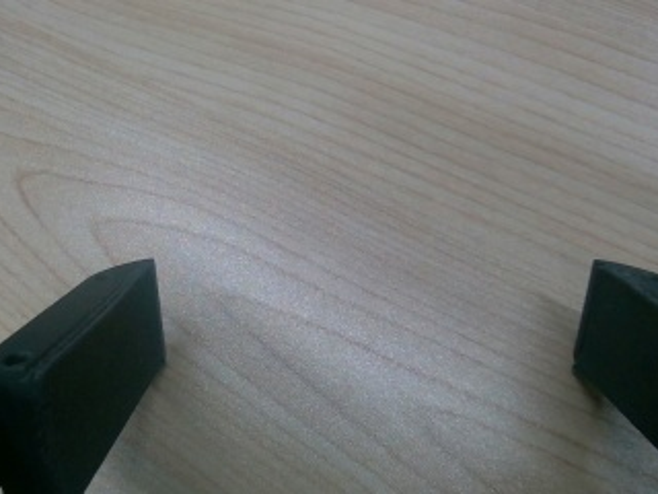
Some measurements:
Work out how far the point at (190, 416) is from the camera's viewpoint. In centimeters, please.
9.2 centimeters.

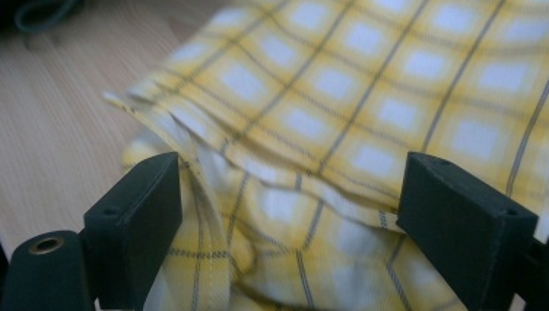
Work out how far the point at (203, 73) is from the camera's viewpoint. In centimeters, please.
16.8 centimeters.

